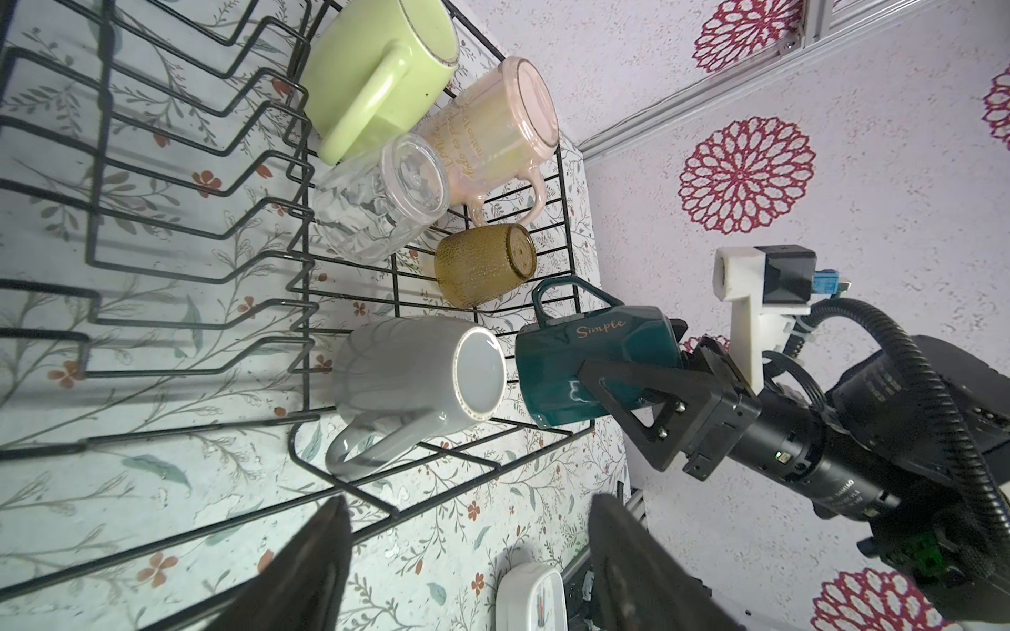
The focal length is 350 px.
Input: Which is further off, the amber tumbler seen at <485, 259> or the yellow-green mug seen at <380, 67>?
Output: The amber tumbler is further.
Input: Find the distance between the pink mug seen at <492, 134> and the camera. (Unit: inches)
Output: 11.5 inches from the camera.
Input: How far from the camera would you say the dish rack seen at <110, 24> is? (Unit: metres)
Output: Approximately 0.201 metres.
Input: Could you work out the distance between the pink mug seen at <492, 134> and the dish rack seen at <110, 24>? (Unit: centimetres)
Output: My estimate is 24.0 centimetres.
